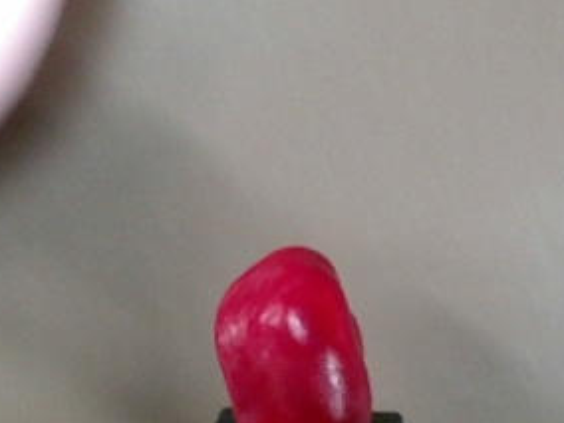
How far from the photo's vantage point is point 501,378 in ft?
0.807

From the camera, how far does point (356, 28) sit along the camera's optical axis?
239 millimetres

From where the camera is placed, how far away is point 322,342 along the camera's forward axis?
129 mm

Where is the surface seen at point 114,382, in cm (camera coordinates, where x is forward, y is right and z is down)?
(25.6, -5.4, 5.5)

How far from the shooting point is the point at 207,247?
25.0 cm

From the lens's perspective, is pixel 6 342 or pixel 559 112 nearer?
pixel 559 112

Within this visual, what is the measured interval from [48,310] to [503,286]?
14.6 cm

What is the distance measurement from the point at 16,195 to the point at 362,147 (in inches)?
4.35

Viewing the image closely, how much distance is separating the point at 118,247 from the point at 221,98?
0.190 feet

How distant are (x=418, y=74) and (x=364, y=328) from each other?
8.3cm

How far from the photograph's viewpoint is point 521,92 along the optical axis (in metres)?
0.237

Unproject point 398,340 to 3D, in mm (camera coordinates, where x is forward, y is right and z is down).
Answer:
(247, 38, 42)

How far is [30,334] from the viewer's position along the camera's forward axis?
0.843ft

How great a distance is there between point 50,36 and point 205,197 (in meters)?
0.069

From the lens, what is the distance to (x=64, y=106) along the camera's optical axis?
0.248 meters

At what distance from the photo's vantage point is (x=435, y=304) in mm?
245

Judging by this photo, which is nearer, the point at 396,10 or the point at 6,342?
the point at 396,10

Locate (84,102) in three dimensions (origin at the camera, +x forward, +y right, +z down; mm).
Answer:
(248, -61, -34)

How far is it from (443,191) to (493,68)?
42 mm

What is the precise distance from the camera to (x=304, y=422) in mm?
129
